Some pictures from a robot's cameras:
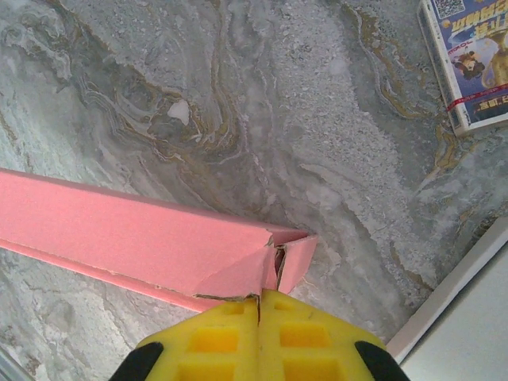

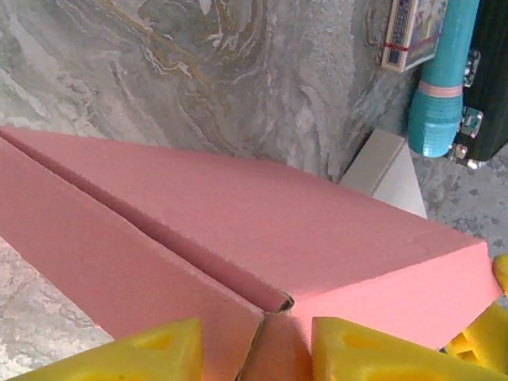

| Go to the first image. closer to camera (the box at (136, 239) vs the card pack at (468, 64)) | the box |
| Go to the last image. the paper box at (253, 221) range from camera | 14.6 cm |
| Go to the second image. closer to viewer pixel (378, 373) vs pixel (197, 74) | pixel (378, 373) |
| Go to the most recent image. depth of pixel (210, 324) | 10.2 cm |
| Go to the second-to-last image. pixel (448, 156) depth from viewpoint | 19.8 cm |
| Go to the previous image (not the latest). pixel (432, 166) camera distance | 20.1 cm |
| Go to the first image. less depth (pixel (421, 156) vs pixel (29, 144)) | pixel (421, 156) |
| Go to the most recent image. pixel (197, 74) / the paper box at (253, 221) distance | 10.9 cm |
